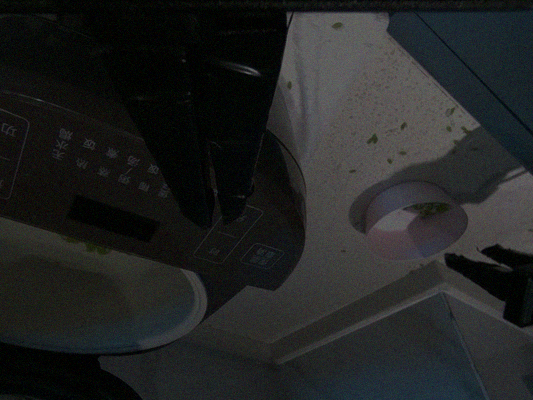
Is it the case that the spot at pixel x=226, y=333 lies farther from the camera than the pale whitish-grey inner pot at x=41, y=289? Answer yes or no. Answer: Yes
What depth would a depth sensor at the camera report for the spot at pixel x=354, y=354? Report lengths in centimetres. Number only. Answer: 64.7
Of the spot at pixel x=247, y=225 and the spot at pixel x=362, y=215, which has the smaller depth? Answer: spot at pixel x=247, y=225
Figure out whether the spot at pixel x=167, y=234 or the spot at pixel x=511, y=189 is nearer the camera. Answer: spot at pixel x=167, y=234
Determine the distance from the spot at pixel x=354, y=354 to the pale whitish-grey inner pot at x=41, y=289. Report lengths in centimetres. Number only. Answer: 51.7
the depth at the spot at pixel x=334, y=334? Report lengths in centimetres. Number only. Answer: 68.4
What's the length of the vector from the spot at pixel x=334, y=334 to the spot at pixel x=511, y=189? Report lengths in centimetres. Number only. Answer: 38.4
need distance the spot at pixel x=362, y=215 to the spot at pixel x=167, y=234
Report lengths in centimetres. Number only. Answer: 35.6
